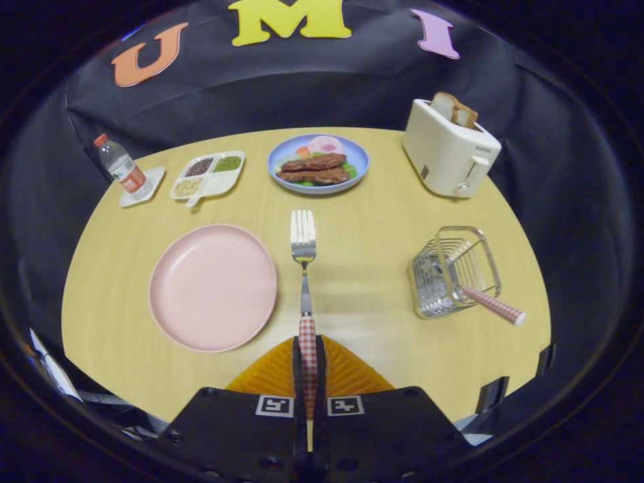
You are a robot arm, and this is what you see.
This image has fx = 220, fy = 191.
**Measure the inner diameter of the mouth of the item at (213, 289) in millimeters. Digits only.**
197

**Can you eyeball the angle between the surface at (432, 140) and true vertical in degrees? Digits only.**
1

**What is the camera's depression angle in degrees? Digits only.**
59

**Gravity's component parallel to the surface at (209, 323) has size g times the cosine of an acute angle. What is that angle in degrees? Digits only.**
87

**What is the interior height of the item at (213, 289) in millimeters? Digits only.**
21

